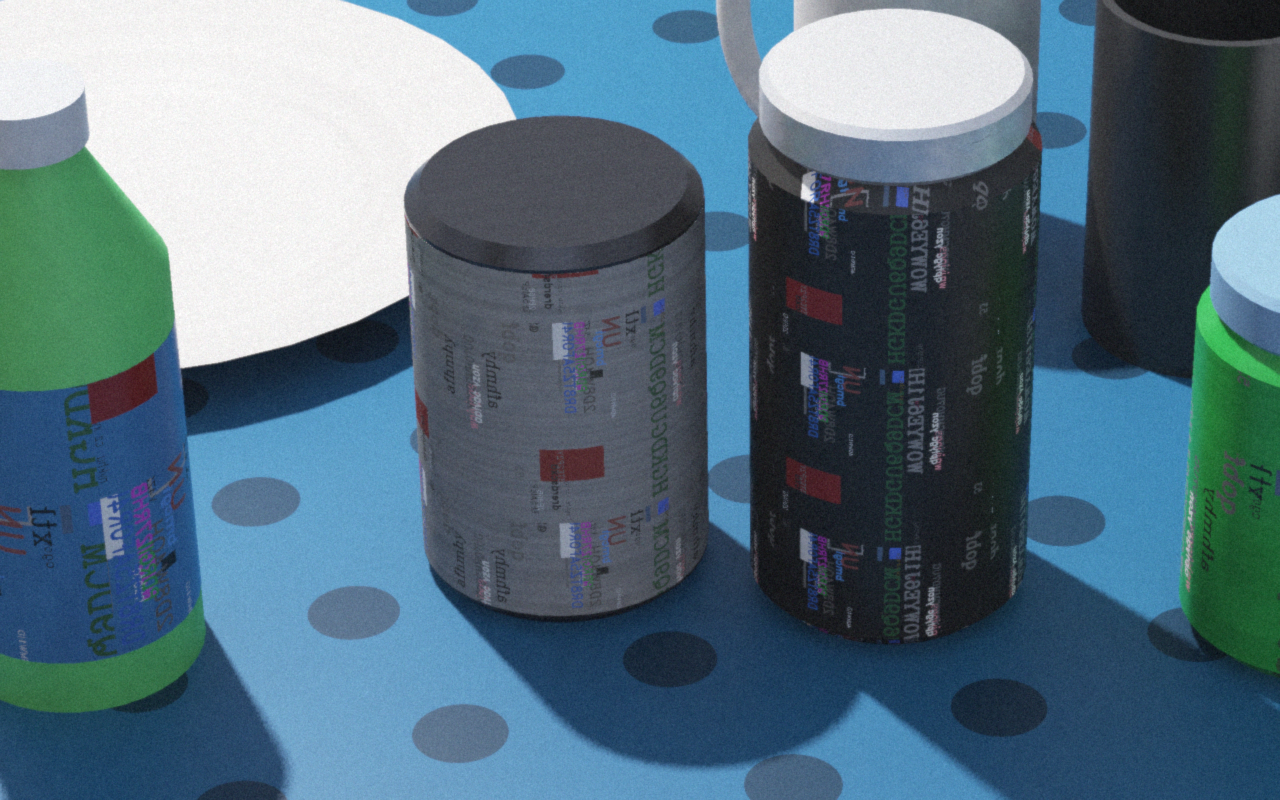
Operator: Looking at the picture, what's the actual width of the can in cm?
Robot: about 7.3 cm
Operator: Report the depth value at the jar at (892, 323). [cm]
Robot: about 93.7 cm
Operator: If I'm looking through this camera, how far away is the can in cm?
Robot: about 95.9 cm
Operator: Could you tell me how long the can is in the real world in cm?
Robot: about 12.7 cm
